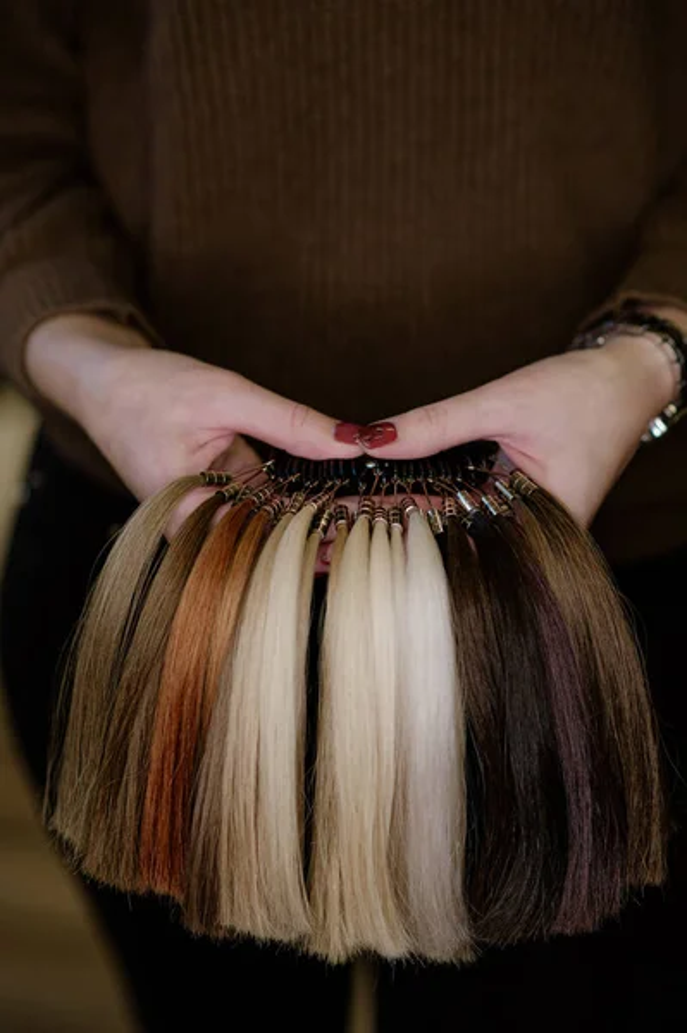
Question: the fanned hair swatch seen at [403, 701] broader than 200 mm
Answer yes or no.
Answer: yes

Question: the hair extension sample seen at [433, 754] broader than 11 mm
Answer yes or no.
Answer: yes

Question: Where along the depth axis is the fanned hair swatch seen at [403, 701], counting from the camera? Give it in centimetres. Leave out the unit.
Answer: 59.8

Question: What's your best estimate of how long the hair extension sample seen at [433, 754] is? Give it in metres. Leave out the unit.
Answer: 0.200

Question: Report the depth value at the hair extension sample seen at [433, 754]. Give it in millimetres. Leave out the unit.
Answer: 599

